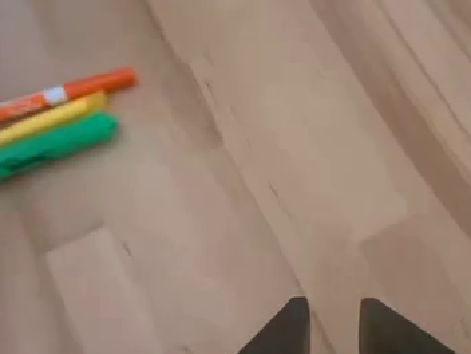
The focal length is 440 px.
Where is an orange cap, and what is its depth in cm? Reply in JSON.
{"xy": [117, 79], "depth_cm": 29.5}
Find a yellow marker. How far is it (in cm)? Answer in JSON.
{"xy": [72, 111], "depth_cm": 28.5}
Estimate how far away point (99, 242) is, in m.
0.273
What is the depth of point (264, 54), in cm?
31.9
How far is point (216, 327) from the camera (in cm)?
26.4
